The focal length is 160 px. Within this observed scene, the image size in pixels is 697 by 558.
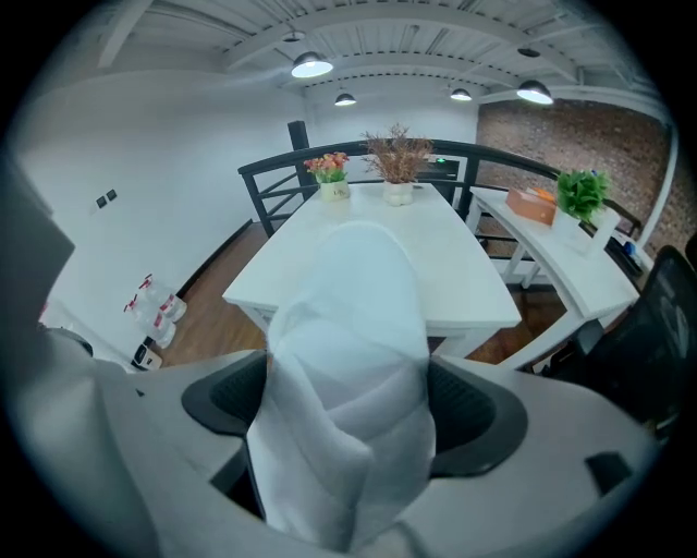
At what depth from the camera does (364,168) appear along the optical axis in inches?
164.56

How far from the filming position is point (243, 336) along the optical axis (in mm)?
1098

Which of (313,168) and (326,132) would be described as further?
(326,132)

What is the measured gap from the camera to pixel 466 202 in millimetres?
865

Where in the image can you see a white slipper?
[349, 360]

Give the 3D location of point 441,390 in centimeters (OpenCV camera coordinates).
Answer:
(5.4, 6.7, 7.3)

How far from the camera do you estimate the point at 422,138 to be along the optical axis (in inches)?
17.06

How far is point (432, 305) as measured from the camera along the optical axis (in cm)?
25.7

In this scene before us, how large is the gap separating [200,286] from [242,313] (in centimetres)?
95.9

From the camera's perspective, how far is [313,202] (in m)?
0.703

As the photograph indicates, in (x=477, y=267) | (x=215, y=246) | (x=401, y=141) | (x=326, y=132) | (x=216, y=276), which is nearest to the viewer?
(x=477, y=267)

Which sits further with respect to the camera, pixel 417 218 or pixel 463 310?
pixel 417 218

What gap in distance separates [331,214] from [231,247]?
7.685 ft

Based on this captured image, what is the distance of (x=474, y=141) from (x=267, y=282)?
21.138 feet

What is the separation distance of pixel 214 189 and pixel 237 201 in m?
0.510

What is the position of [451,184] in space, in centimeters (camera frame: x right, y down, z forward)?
(64.5, -53.9, 83.1)

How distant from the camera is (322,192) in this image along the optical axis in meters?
0.664

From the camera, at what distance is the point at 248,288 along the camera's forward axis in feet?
1.117
